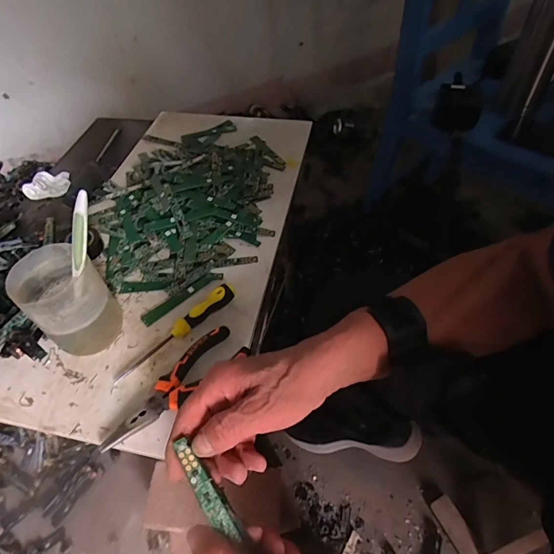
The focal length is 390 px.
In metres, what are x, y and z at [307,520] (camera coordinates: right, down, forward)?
(0.053, 0.427, 0.677)

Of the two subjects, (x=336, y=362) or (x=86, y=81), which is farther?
(x=86, y=81)

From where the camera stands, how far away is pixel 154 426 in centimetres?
36.2

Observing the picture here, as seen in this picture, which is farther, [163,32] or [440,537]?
[163,32]

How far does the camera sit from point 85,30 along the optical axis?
1.042 metres

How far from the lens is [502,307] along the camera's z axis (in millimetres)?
322

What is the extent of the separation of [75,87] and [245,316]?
1.046 m

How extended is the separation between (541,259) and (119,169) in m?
0.582

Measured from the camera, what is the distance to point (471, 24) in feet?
2.386

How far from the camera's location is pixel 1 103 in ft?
3.503

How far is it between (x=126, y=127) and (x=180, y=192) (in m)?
0.306

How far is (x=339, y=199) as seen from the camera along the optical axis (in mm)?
1145

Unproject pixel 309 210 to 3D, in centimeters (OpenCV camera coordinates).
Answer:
(9.2, -18.8, 109.9)

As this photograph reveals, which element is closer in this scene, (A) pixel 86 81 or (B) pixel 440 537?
(B) pixel 440 537

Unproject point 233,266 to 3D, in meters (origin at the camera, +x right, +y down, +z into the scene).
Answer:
(-0.056, -0.013, 0.492)

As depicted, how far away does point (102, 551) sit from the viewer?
672 mm

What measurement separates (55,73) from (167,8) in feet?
1.183

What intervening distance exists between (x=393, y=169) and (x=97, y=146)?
2.600 ft

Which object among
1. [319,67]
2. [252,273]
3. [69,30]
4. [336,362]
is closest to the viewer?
[336,362]

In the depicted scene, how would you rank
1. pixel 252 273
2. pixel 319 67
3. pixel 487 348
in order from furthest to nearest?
pixel 319 67 → pixel 252 273 → pixel 487 348

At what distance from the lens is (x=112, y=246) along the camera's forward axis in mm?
513

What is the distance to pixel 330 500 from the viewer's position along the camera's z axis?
2.294 ft

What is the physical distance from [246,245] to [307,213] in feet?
1.997
